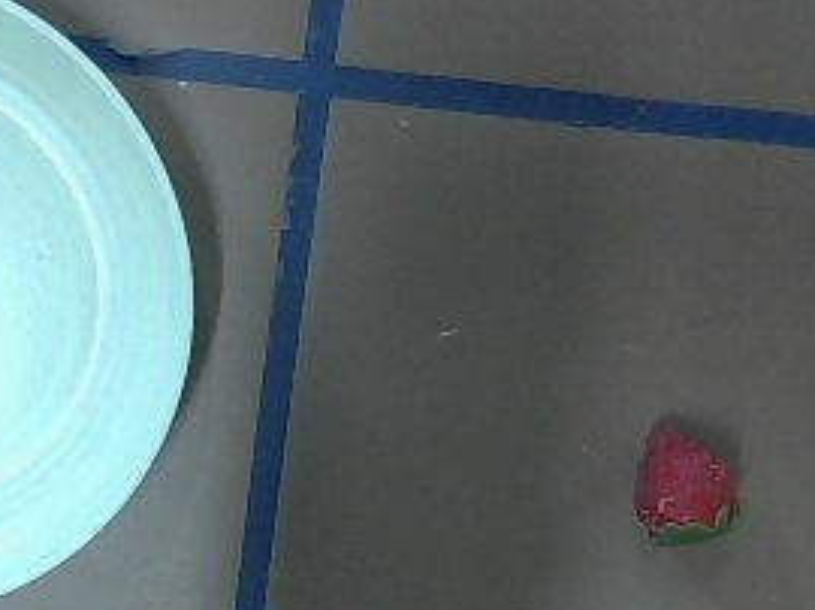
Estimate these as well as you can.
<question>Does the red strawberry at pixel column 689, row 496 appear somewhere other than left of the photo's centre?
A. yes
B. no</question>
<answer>A</answer>
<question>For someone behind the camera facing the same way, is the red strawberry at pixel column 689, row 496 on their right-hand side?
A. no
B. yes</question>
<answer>B</answer>
